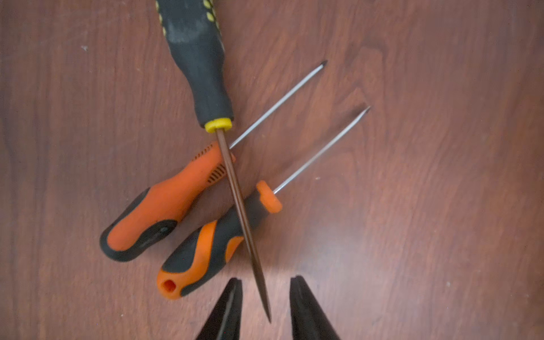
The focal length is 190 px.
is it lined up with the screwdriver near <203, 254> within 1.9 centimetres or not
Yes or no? no
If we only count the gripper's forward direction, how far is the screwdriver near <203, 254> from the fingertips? 0.008 metres
